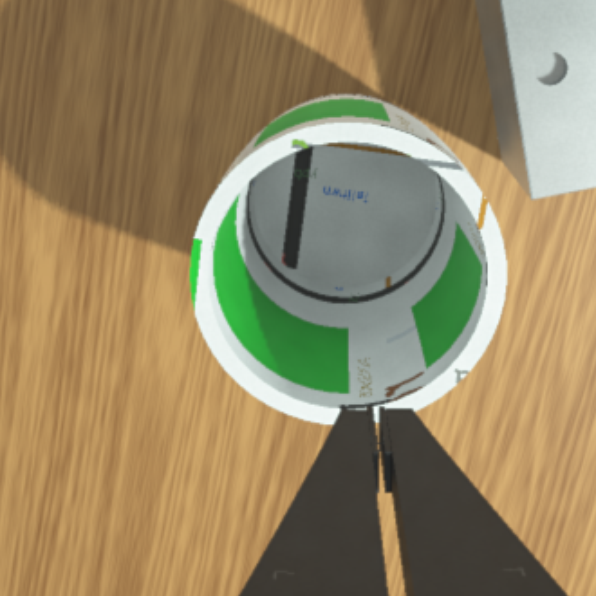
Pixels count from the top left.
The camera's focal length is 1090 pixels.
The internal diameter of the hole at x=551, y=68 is 0.9 cm.
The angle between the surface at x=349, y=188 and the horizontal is 0 degrees.
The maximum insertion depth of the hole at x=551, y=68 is 0.4 cm.
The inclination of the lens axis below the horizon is 72 degrees.
